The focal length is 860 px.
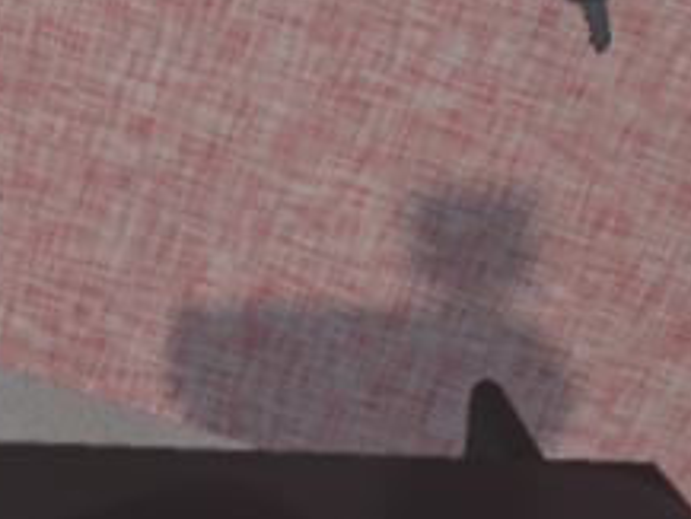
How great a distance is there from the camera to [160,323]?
0.350m

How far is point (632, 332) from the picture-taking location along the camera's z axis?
37.0 cm

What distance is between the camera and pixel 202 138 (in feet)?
1.084

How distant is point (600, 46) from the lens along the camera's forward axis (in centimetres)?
33.3
